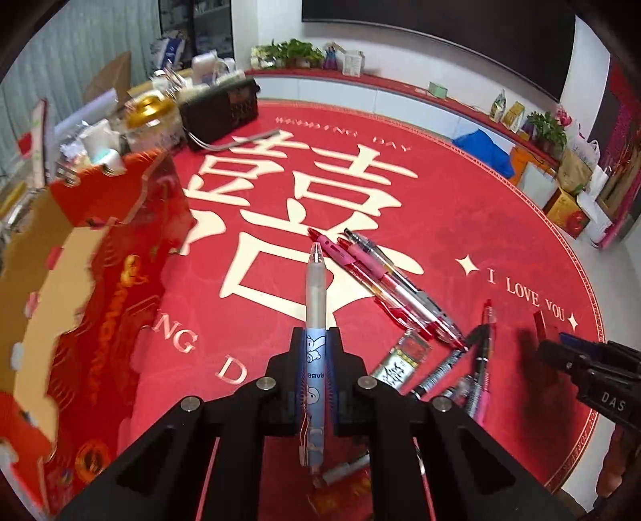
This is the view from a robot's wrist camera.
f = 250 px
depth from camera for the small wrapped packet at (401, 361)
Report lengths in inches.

6.1 in

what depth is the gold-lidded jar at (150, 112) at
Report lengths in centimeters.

25.5 cm

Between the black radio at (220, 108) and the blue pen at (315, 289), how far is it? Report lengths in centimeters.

36.6 cm

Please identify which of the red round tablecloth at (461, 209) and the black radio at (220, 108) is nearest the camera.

The red round tablecloth

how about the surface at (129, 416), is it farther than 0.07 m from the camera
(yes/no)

Yes

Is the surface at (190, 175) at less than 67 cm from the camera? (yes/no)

Yes

